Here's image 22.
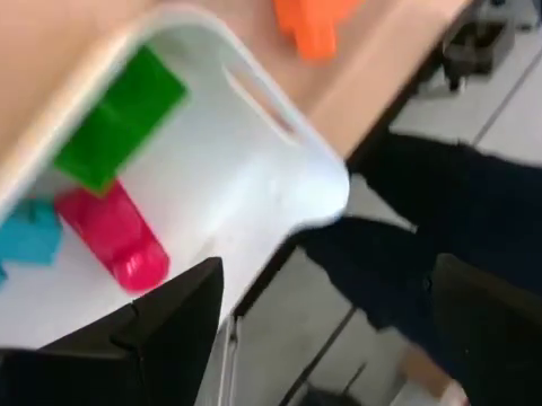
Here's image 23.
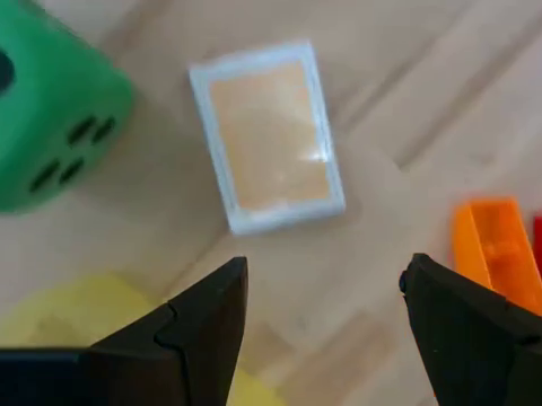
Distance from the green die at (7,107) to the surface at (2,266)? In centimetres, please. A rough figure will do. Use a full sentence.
The distance separating the surface at (2,266) and the green die at (7,107) is roughly 13 cm.

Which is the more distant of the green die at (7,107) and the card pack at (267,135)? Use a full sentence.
For the green die at (7,107) versus the card pack at (267,135), the deeper object is the card pack.

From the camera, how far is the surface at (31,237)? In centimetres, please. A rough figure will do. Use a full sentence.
Along the camera's viewing axis, the surface at (31,237) is 22 cm out.

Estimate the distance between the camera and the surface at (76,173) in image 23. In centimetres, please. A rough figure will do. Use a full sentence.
The surface at (76,173) in image 23 has a depth from the camera of 19 cm.

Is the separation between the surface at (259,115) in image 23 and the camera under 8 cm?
No

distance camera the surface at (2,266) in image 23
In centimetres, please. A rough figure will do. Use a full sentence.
Measured from the camera, the surface at (2,266) in image 23 is 22 cm away.

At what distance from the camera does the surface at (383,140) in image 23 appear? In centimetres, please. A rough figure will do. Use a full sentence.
The estimated depth of the surface at (383,140) in image 23 from the camera is 22 cm.

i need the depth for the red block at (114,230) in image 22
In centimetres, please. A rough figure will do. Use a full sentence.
The red block at (114,230) in image 22 has a depth from the camera of 19 cm.

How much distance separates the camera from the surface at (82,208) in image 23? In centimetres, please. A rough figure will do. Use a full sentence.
In camera coordinates, the surface at (82,208) in image 23 has a depth of 22 cm.

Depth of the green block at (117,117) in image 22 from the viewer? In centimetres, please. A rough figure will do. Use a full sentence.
In camera coordinates, the green block at (117,117) in image 22 has a depth of 16 cm.

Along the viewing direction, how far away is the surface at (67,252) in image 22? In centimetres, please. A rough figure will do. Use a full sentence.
From where the picture was taken, the surface at (67,252) in image 22 is about 21 cm away.

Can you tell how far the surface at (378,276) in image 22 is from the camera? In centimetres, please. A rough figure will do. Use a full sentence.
The surface at (378,276) in image 22 has a depth from the camera of 73 cm.

